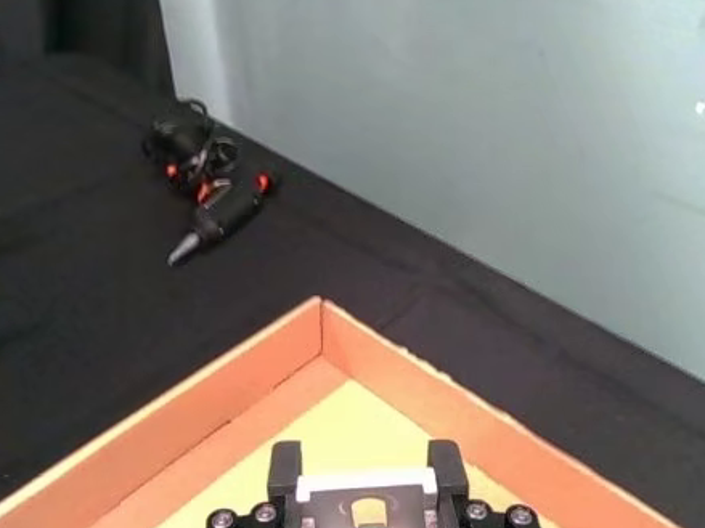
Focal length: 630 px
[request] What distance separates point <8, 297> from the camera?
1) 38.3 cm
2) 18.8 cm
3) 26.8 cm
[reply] 1
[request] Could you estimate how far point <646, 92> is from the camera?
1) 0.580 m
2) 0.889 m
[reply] 1
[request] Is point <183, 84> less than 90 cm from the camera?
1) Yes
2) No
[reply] 2
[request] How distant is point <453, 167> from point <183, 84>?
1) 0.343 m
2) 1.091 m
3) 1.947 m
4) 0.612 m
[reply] 4
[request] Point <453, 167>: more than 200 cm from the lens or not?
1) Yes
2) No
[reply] 2
